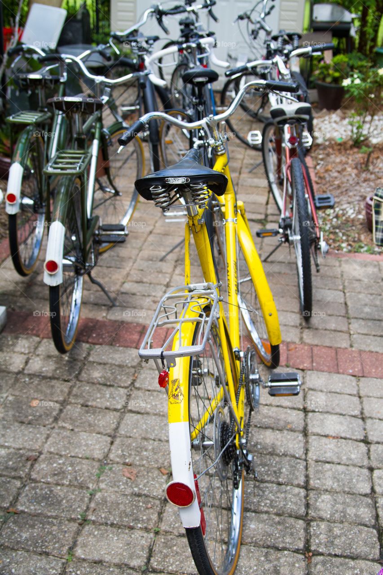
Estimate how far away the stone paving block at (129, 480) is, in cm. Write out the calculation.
Opposite edges: (100, 476), (166, 485)
Real span ≈ 32.3 cm
Apparent span = √((166 - 100)² + (485 - 476)²) = 67 px
Focal length ≈ 580 px
Depth = focal length · real span / apparent span = 580 · 32.3 / 67 = 279.6 cm
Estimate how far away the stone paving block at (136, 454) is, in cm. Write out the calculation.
Opposite edges: (111, 449), (169, 455)
Real span ≈ 30.1 cm
Apparent span = √((169 - 111)² + (455 - 449)²) = 58 px
Depth = focal length · real span / apparent span = 580 · 30.1 / 58 = 301.0 cm
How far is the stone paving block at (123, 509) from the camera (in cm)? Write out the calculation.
Opposite edges: (92, 507), (157, 515)
Real span ≈ 30.4 cm
Apparent span = √((157 - 92)² + (515 - 507)²) = 65 px
Depth = focal length · real span / apparent span = 580 · 30.4 / 65 = 271.3 cm
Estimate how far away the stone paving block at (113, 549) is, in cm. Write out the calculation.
Opposite edges: (78, 540), (147, 551)
Real span ≈ 30.8 cm
Apparent span = √((147 - 78)² + (551 - 540)²) = 70 px
Depth = focal length · real span / apparent span = 580 · 30.8 / 70 = 255.2 cm
